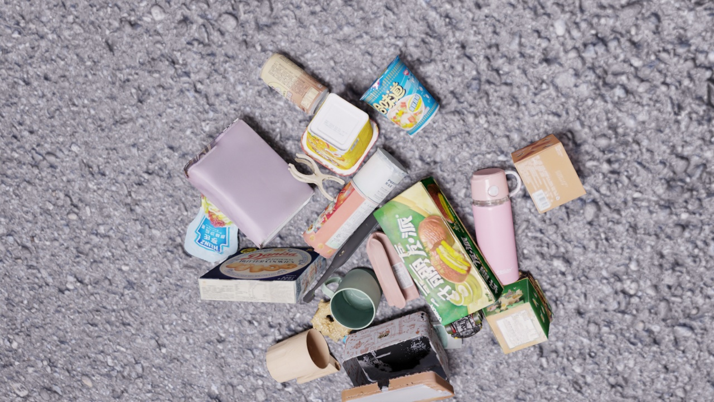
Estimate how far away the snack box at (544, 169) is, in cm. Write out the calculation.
Edges: (531, 143), (562, 204)
Actual span ≈ 11.2 cm
Apparent span = sqrt((562 - 531)^2 + (204 - 143)^2) = 68 px
Focal length ≈ 510 px
Distance from the camera = focal length * actual span / apparent span = 510 * 11.2 / 68 = 84.0 cm
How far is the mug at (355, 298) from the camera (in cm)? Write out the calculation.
Edges: (345, 274), (367, 327)
Actual span ≈ 10.8 cm
Apparent span = sqrt((367 - 345)^2 + (327 - 274)^2) = 57 px
Distance from the camera = focal length * actual span / apparent span = 510 * 10.8 / 57 = 96.6 cm
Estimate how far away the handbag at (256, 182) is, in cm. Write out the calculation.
Edges: (208, 144), (288, 222)
Actual span ≈ 20.3 cm
Apparent span = sqrt((288 - 208)^2 + (222 - 144)^2) = 112 px
Distance from the camera = focal length * actual span / apparent span = 510 * 20.3 / 112 = 92.4 cm
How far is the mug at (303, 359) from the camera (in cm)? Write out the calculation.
Edges: (269, 371), (328, 348)
Actual span ≈ 13.2 cm
Apparent span = sqrt((328 - 269)^2 + (371 - 348)^2) = 63 px
Distance from the camera = focal length * actual span / apparent span = 510 * 13.2 / 63 = 106.9 cm
